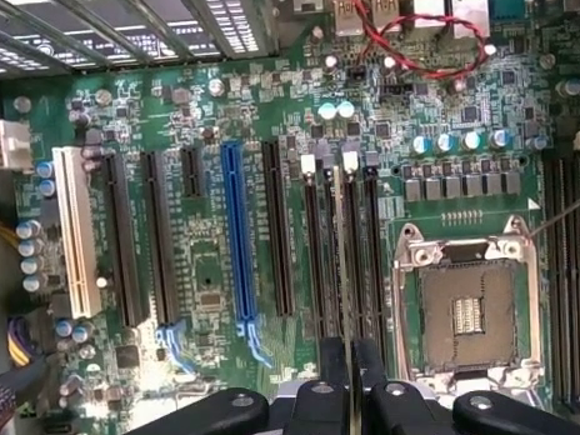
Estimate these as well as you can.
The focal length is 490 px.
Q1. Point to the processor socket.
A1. <460, 311>

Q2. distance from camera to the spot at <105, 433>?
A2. 270 mm.

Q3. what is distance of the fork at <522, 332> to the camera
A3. The camera can't see the fork from here.

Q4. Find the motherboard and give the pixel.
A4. <224, 99>

